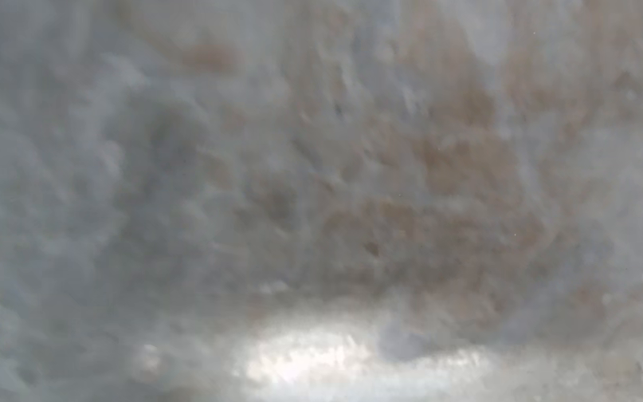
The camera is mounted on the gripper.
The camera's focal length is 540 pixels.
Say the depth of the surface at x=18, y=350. Looks like 10.7cm.
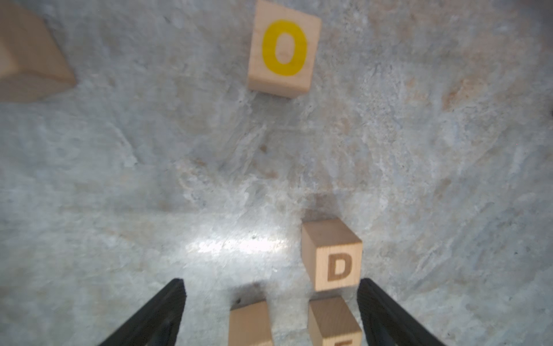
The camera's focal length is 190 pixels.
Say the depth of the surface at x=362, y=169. Looks like 13.9cm.
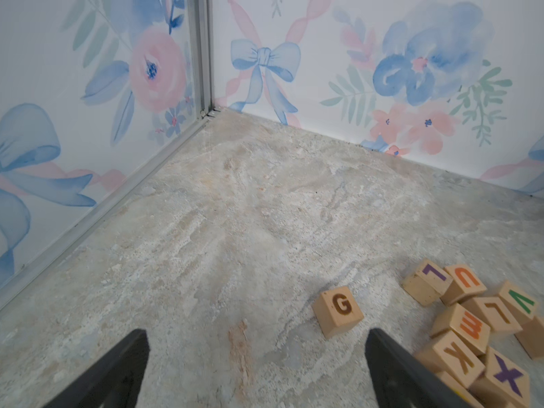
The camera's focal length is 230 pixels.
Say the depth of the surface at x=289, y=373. Looks like 19.2cm.
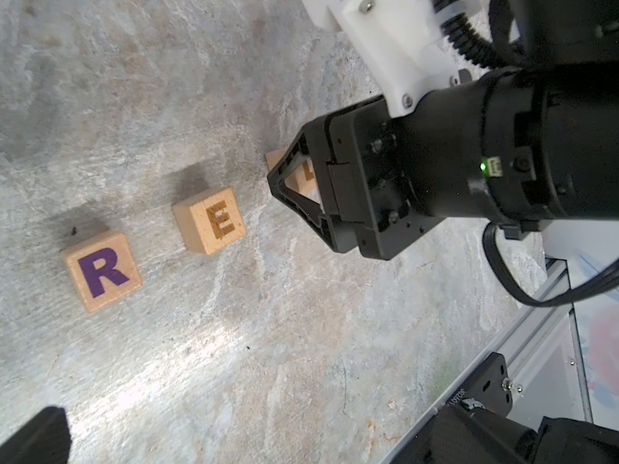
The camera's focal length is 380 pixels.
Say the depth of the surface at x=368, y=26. Looks like 17.1cm.
